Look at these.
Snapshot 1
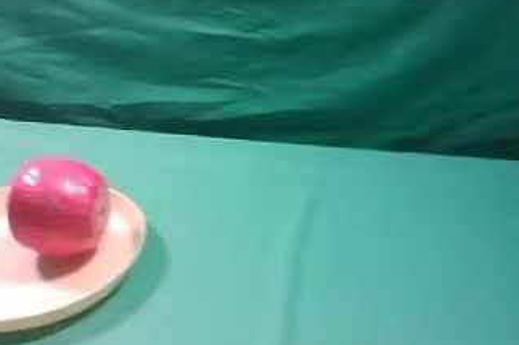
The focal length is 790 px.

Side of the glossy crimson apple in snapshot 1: left.
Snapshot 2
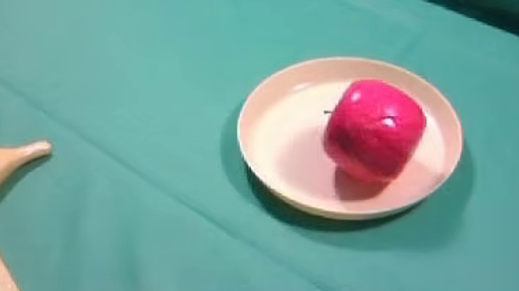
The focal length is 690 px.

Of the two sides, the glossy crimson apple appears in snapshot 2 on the right.
